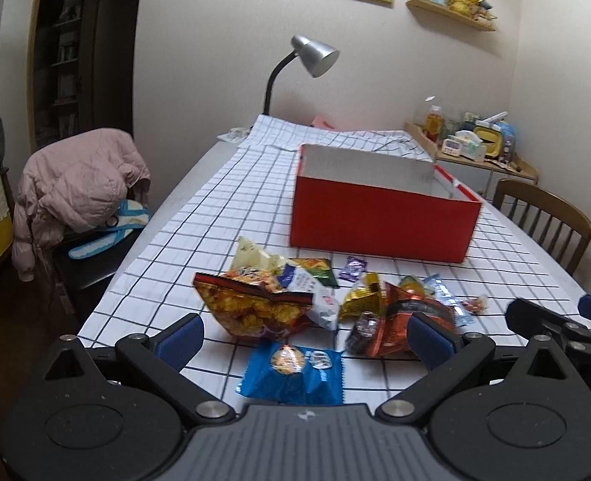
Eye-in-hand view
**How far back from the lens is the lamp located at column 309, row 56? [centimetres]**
96.1 cm

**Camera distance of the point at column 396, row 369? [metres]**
0.273 m

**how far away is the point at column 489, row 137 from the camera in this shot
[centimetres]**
120.3 cm

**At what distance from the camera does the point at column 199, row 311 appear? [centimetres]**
32.2 cm

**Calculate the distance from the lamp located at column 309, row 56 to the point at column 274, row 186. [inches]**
23.6 in

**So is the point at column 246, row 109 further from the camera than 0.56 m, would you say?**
yes

